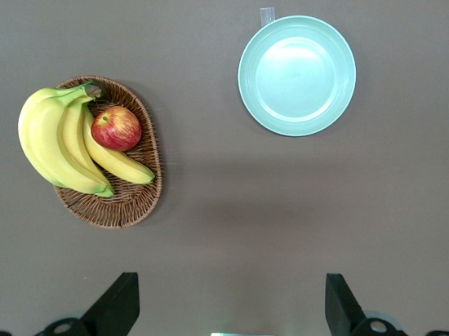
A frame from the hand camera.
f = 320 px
to get to the banana at (115,161), which way does the gripper go and how far on each axis
In centimeters, please.

22.6 left, 2.7 up, 38.0 forward

to get to the apple at (115,128), which way does the gripper go and how far on each axis
In centimeters, please.

21.1 left, 8.4 up, 34.9 forward

to get to the plate at (296,69), which way does the gripper go and how far on each axis
In centimeters, please.

8.4 right, 18.5 up, 39.8 forward

